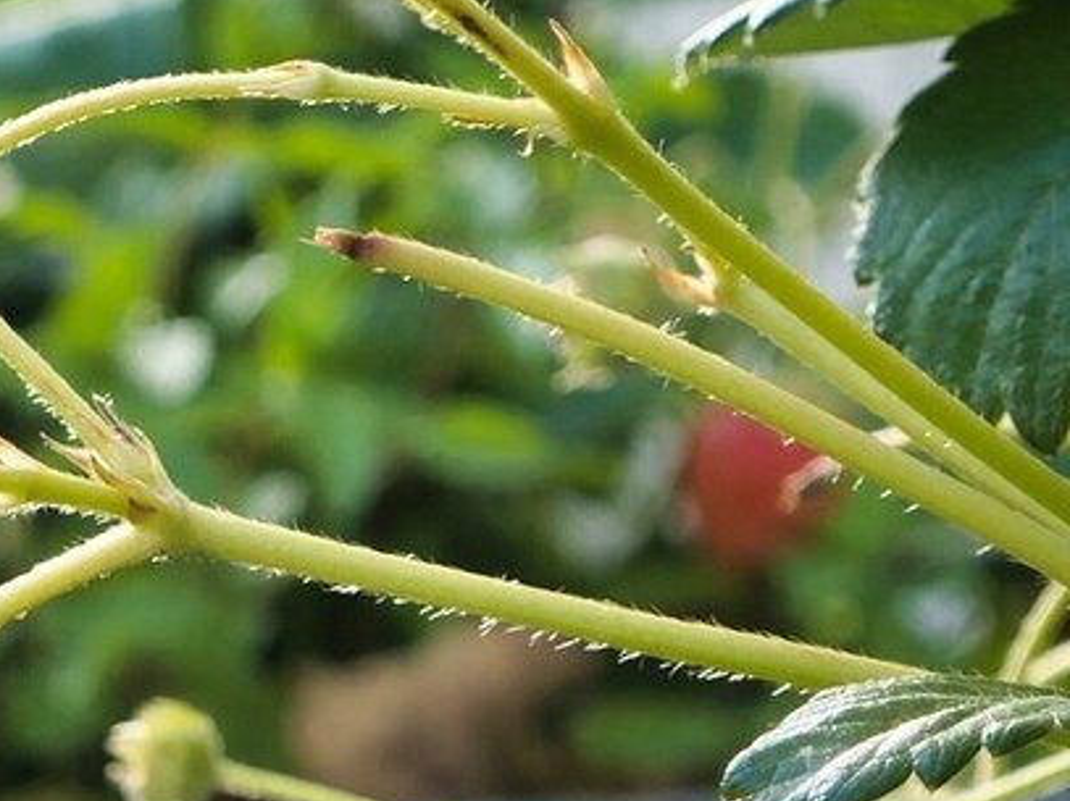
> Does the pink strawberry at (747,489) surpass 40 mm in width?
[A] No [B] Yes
A
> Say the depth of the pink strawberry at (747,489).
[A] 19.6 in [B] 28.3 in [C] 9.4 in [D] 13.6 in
B
